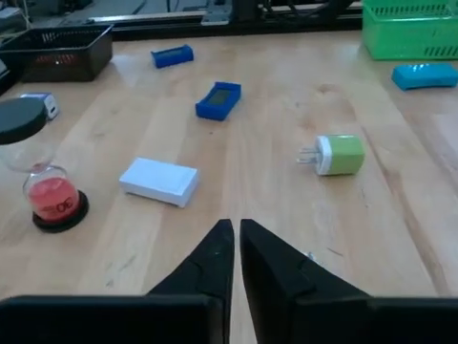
Turn this picture through a full turn: is the white block @ (155, 180) then on the left or right of it?
=> left
Horizontally speaking, is the white block @ (155, 180) between the blue block @ (427, 75) and the left edge of the image?
=> yes
